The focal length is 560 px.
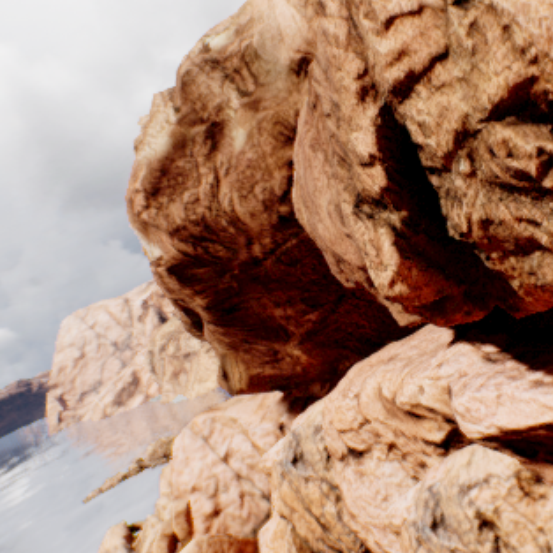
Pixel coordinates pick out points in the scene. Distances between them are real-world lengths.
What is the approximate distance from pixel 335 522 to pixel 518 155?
21.9m

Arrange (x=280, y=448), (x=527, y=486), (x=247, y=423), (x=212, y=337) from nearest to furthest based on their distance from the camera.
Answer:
(x=527, y=486) → (x=212, y=337) → (x=280, y=448) → (x=247, y=423)

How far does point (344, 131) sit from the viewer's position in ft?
38.0

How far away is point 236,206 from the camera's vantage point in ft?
70.7

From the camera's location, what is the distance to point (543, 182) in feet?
27.2

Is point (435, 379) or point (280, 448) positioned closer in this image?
point (435, 379)

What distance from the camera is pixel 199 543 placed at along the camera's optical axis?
101 ft

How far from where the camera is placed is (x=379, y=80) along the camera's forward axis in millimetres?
10116

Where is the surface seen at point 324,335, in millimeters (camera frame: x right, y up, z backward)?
(2306, -2575, -25355)

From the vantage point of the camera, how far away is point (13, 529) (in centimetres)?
7996

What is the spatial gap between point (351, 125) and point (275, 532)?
2579 centimetres

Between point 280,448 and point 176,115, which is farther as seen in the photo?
point 280,448

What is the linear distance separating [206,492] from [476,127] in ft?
104

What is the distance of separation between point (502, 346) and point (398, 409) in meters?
4.76

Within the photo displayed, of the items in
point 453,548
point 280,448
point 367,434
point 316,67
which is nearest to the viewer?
point 316,67

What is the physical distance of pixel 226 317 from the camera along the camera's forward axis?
25.2m

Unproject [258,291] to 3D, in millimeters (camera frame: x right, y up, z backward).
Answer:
(-583, -560, -24151)

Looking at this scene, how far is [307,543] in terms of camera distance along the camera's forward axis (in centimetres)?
2857

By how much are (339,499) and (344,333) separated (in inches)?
294

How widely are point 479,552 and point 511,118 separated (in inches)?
507

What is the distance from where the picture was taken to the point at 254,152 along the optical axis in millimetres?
20528

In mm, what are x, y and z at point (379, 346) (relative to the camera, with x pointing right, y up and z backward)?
(4810, -3138, -25527)

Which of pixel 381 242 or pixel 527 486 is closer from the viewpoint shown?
pixel 381 242
